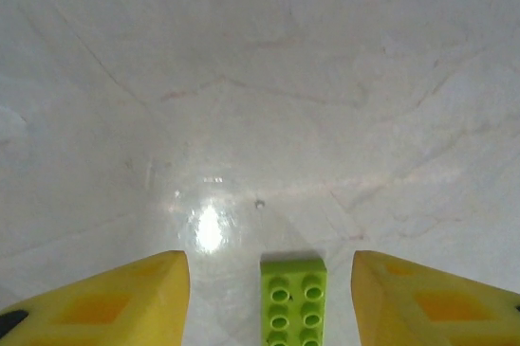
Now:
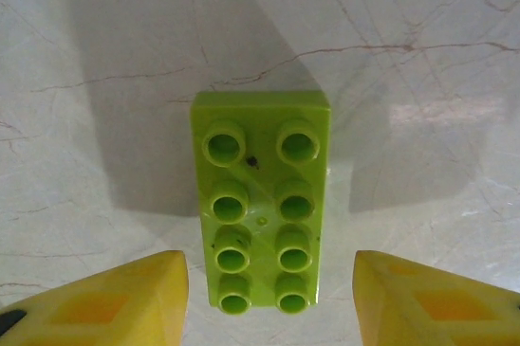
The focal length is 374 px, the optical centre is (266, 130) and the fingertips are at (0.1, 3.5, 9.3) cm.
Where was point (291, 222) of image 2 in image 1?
[309, 327]
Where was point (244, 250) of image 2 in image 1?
[286, 343]
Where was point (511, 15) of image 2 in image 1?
[406, 222]
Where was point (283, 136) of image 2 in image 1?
[307, 288]
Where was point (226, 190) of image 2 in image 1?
[277, 312]
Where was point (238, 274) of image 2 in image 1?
out of view
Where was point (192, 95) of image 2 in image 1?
[260, 266]
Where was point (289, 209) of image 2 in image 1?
[309, 321]
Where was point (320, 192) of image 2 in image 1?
[323, 311]
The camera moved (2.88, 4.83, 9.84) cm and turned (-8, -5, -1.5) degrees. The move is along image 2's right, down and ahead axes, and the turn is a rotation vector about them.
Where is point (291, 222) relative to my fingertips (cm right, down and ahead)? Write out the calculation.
Same point in image 1: (309, 327)
Lens distortion: too large to triangulate
Estimated depth ≈ 8.8 cm
Right of the camera = (x - centre x) · depth / focal length = (291 - 266) · 8.8 / 374 = 0.6 cm
Down from the camera = (y - centre y) · depth / focal length = (222 - 130) · 8.8 / 374 = 2.2 cm
From the fingertips = (right, down, depth) - fingertips = (0.6, 2.2, 8.8) - (0.1, 3.5, 9.3) = (0.5, -1.3, -0.5) cm
Is that point where the fingertips would close? maybe
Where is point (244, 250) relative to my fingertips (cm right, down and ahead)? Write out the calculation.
Same point in image 1: (286, 343)
Lens distortion: small
Without the rotation = (286, 343) rotated by (8, 5, 1.5) degrees = (312, 281)
Parallax in x = 312 - 244 = 68 px
Pixels from centre = 312 - 266 = 46 px
Depth = (focal length · move right - pixels from centre · move ahead) / parallax = (374 · 2.88 - 46 · 9.84) / 68 = (1077.12 - 452.64) / 68 = 624.48 / 68 = 9.2 cm
Right of the camera = (x - centre x) · depth / focal length = (244 - 266) · 9.2 / 374 = -0.5 cm
Down from the camera = (y - centre y) · depth / focal length = (250 - 130) · 9.2 / 374 = 3.0 cm
From the fingertips = (right, down, depth) - fingertips = (-0.5, 3.0, 9.2) - (0.1, 3.5, 9.3) = (-0.6, -0.5, -0.1) cm
Is that point where the fingertips would close? yes
